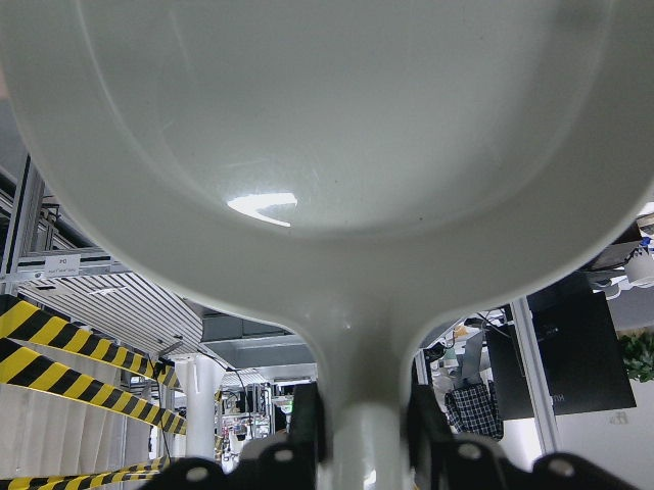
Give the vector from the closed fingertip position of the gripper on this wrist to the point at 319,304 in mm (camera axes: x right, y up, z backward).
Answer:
(-15, 35, -18)

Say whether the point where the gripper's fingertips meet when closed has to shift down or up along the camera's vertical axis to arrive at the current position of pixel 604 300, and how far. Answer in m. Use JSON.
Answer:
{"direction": "down", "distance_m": 0.105}

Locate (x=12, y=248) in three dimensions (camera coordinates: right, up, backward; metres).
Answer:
(-0.739, -0.008, -1.105)

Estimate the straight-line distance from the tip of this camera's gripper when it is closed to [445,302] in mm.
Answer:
50

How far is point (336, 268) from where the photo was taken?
200 mm

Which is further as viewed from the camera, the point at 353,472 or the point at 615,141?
the point at 615,141

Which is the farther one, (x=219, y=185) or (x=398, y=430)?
(x=219, y=185)

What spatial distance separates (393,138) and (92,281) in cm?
107.1

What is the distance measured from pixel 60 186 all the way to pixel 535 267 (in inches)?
6.54

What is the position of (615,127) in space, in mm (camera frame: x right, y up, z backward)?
(109, 45, -180)

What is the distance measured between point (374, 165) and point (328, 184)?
2.3 centimetres

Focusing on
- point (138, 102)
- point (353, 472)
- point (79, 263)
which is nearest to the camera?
point (353, 472)

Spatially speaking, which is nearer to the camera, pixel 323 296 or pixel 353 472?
pixel 353 472

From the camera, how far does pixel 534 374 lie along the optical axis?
109.4 centimetres

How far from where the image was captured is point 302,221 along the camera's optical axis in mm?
222

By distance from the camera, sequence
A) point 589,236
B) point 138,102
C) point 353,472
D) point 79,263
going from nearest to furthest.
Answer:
point 353,472 → point 589,236 → point 138,102 → point 79,263

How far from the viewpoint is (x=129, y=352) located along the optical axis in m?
1.72

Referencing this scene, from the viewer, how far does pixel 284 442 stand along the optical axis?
0.395 feet

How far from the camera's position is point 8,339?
106.1 centimetres

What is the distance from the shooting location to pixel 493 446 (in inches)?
4.64

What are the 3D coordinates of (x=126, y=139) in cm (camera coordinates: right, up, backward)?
(-8.3, 4.3, -19.4)

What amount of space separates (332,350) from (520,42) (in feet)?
0.50

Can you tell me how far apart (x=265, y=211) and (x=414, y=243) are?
7.0 centimetres

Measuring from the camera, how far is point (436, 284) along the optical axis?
184 mm

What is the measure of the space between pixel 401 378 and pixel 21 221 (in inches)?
49.29

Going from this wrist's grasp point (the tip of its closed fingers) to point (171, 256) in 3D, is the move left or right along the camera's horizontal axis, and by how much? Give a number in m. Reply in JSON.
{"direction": "left", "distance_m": 0.069}

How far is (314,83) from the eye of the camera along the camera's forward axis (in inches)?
8.37
